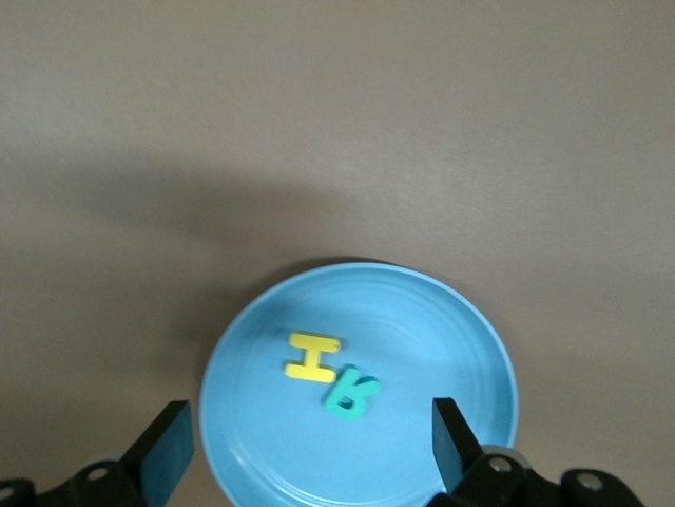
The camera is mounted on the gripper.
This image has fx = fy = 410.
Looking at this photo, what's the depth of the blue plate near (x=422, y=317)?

Depth: 0.261 meters.

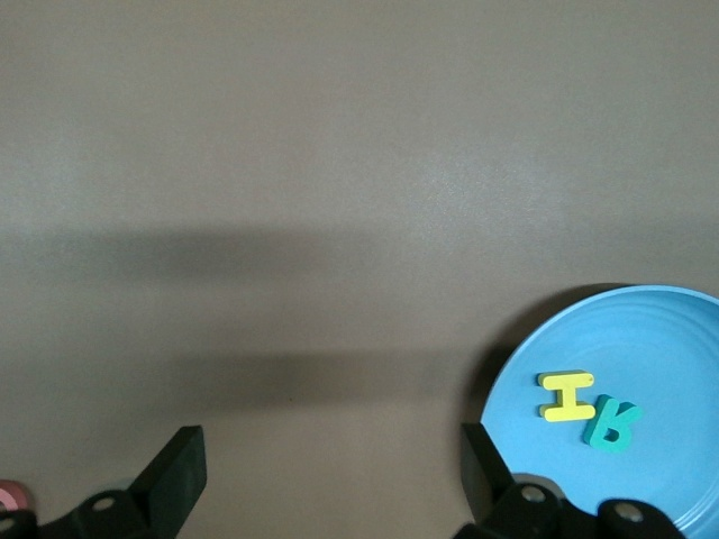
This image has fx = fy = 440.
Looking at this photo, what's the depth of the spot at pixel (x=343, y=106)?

Depth: 0.256 meters.

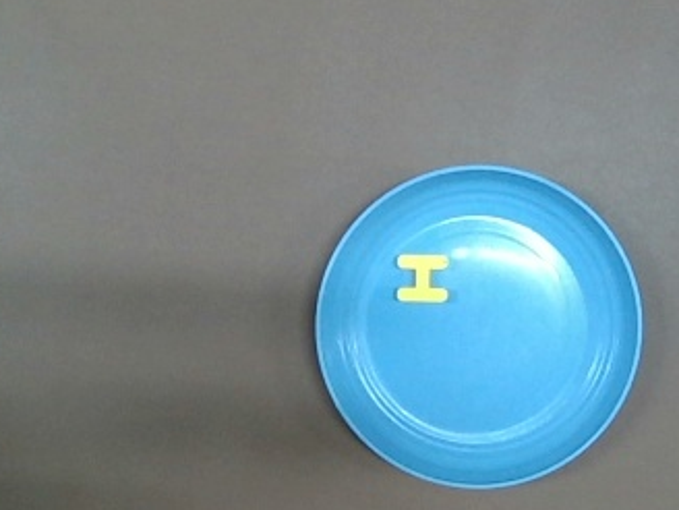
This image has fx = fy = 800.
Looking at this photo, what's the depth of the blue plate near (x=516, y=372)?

Depth: 0.491 meters.

